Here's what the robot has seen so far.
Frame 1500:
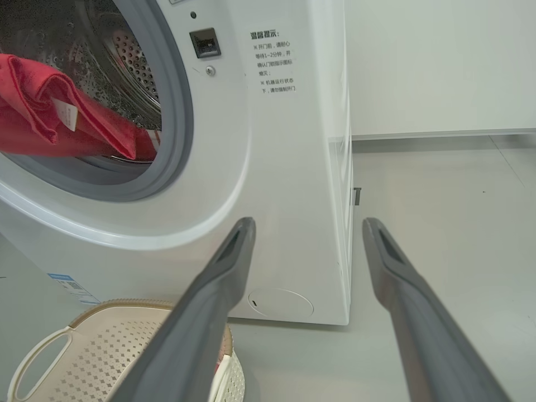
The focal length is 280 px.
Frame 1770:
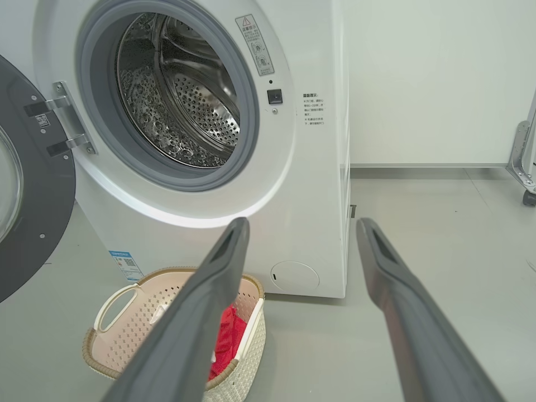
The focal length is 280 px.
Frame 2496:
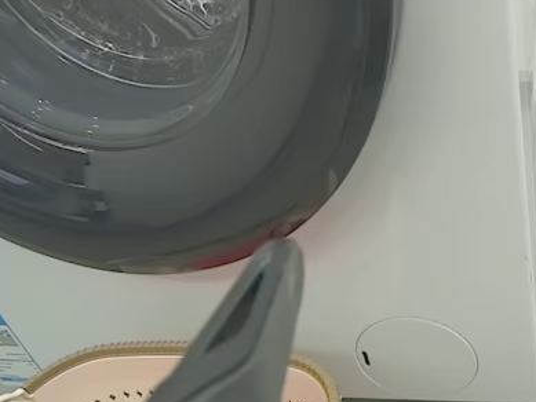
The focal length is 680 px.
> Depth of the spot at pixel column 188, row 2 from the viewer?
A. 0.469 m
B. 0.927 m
A
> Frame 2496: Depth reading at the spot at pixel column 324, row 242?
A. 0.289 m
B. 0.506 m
B
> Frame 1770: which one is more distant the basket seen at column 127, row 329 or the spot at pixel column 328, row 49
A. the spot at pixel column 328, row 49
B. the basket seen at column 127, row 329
B
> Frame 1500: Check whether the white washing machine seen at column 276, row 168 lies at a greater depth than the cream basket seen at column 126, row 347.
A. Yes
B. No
B
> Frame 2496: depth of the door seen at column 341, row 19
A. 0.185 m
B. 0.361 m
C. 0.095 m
B
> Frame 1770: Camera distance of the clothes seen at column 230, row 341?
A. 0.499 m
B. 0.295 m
A
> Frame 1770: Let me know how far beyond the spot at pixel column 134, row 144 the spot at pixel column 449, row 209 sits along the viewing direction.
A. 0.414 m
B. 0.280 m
B
